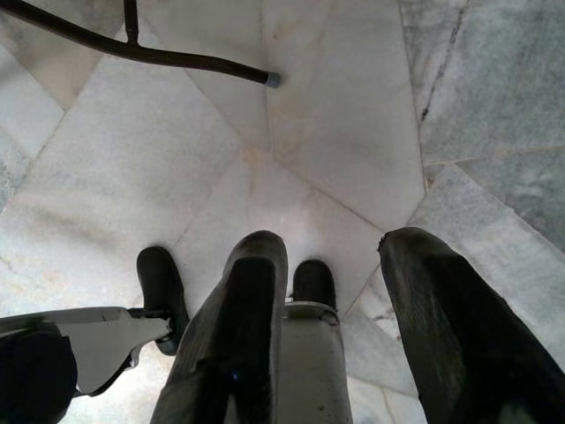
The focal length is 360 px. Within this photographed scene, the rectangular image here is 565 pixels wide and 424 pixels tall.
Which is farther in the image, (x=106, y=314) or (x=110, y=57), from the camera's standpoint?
(x=110, y=57)

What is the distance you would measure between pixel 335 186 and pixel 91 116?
1.562ft

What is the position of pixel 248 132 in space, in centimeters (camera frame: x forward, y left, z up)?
(64.5, 6.1, 13.8)

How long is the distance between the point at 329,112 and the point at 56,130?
52.0 centimetres

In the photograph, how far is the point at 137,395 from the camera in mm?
663

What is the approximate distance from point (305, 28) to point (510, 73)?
36.3 centimetres

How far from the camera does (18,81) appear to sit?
0.69 m

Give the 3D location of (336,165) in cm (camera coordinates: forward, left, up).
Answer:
(63.0, -9.6, 7.6)

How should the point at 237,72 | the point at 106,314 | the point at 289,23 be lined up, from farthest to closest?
the point at 289,23 → the point at 237,72 → the point at 106,314

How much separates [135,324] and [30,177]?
412 millimetres

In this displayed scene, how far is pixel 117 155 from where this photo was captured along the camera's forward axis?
66.8 centimetres

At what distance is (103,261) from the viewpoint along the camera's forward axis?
0.67 metres

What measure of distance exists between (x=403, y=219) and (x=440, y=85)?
0.793ft

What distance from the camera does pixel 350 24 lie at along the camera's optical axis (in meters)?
0.63

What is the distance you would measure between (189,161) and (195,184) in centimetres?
4.4

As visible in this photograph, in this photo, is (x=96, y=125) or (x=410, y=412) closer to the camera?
(x=410, y=412)

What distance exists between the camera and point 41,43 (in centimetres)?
68.3

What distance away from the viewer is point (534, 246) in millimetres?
603

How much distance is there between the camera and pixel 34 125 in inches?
27.00

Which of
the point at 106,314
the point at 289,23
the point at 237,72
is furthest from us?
the point at 289,23

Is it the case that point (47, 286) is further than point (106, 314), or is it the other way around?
point (47, 286)

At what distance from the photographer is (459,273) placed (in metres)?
0.07

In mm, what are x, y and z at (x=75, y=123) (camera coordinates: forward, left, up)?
(677, 393, 162)
